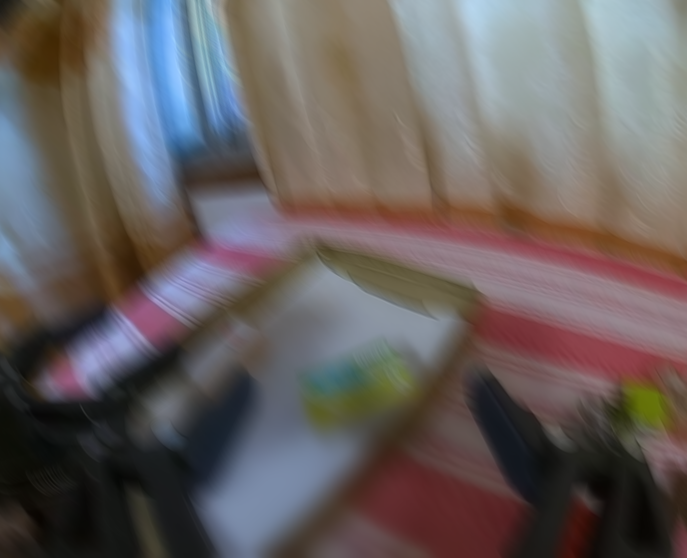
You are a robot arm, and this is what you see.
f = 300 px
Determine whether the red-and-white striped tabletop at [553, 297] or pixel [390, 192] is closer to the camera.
The red-and-white striped tabletop at [553, 297]
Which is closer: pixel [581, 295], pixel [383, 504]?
Pixel [383, 504]
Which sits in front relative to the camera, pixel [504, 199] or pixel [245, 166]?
Pixel [504, 199]
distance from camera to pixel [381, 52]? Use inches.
Roughly 12.0 in
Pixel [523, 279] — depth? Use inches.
Roughly 11.5 in
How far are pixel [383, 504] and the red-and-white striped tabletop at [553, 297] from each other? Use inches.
Roughly 10.2 in
